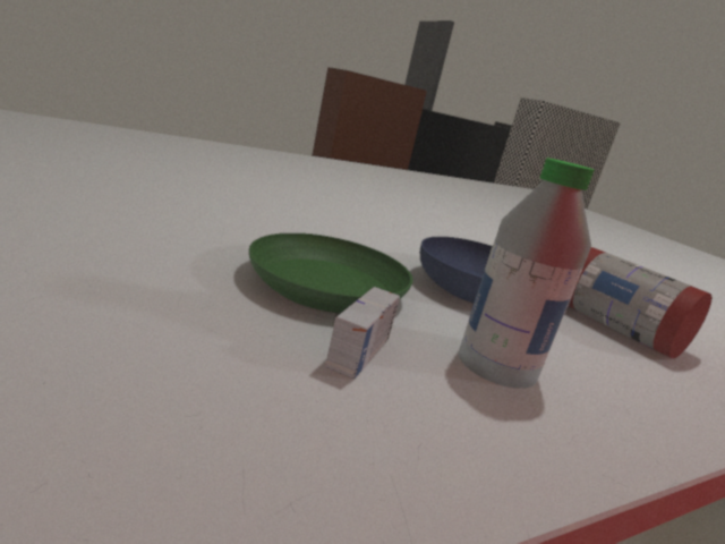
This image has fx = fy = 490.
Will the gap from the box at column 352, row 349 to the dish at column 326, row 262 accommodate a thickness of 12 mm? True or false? false
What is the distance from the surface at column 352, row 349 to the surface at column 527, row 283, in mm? 119
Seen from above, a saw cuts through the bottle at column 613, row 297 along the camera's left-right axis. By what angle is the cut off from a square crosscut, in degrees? 42
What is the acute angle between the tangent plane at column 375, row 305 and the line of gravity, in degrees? 90
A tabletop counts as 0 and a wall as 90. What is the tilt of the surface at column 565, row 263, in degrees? 90
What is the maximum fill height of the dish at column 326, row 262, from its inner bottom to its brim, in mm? 21
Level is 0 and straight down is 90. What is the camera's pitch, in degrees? 20
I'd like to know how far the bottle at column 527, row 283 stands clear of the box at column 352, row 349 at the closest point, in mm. 53
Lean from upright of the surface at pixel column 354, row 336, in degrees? 0
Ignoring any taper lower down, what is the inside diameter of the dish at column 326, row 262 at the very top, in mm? 139
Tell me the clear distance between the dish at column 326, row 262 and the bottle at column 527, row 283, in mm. 57
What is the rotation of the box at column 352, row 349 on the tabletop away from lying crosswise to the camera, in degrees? 68
